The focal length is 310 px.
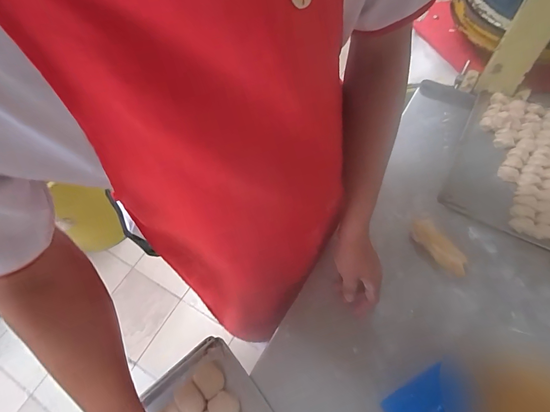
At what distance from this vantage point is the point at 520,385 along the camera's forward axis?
1.443ft

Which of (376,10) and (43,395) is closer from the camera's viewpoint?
(376,10)

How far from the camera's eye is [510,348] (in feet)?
1.538

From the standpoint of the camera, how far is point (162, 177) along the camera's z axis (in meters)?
0.273

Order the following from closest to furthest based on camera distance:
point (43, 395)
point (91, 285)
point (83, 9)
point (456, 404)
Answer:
1. point (83, 9)
2. point (91, 285)
3. point (456, 404)
4. point (43, 395)

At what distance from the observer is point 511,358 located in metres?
0.462

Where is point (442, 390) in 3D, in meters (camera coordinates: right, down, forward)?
(0.262, 0.287, 0.458)

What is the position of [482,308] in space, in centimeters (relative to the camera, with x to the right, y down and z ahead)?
(36.1, 17.8, 50.5)

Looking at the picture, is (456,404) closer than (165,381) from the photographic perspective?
Yes

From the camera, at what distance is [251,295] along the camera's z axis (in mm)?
500

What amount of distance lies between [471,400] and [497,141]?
516mm

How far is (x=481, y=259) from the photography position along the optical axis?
0.549m

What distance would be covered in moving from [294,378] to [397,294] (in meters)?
0.230

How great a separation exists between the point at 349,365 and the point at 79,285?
0.410 meters

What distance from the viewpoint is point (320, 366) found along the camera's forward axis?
512 mm

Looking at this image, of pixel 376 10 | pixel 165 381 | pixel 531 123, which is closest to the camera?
pixel 376 10

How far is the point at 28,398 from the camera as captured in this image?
4.378 ft

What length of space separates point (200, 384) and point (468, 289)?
1.587 feet

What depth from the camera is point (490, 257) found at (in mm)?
546

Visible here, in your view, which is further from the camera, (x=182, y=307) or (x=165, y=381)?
(x=182, y=307)

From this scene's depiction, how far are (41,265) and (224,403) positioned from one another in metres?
0.329

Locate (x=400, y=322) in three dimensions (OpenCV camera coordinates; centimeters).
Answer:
(22.2, 20.5, 52.3)

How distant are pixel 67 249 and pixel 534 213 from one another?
762mm
